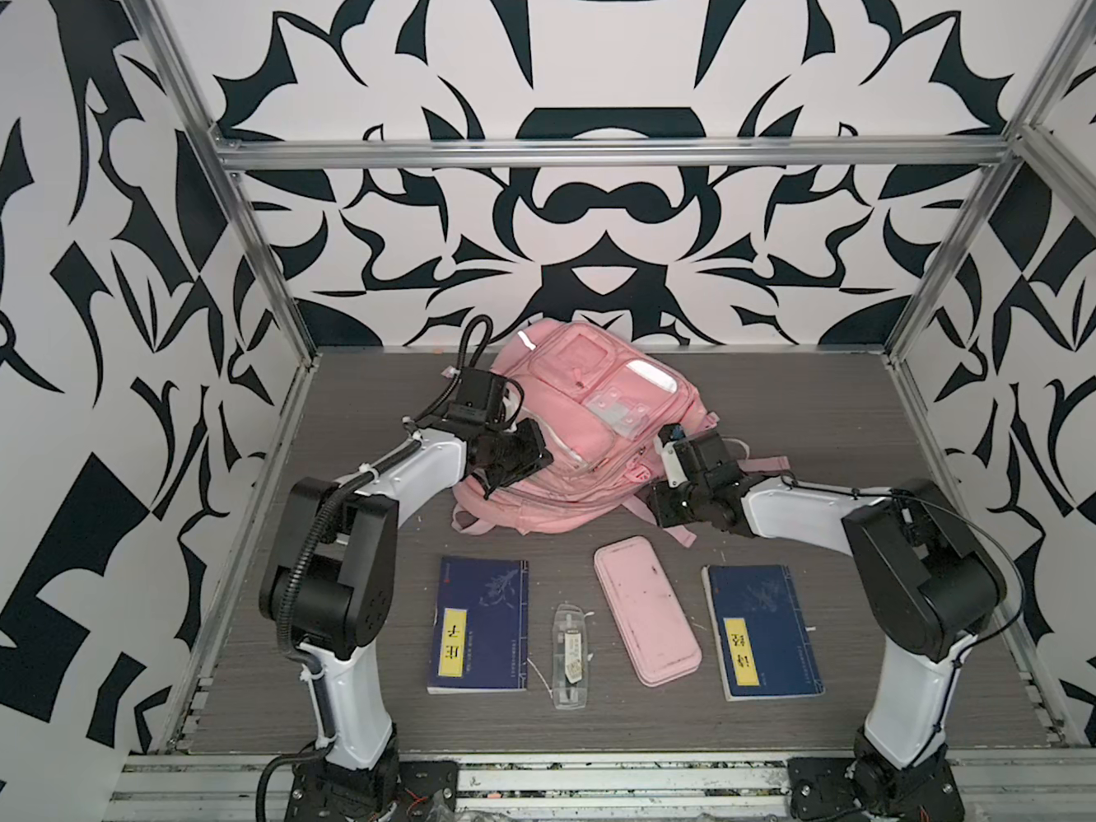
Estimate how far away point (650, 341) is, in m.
1.262
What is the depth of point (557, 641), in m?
0.867
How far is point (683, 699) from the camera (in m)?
0.830
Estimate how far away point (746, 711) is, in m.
0.819
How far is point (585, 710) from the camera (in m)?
0.817
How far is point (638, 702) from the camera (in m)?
0.829
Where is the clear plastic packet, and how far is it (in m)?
(569, 619), 0.886 m
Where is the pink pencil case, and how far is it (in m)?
(663, 649), 0.844 m
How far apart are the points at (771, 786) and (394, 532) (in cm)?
58.3
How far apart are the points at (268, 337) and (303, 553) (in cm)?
82.3
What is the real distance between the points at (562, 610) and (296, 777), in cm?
38.5
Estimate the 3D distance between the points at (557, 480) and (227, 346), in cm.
58.3
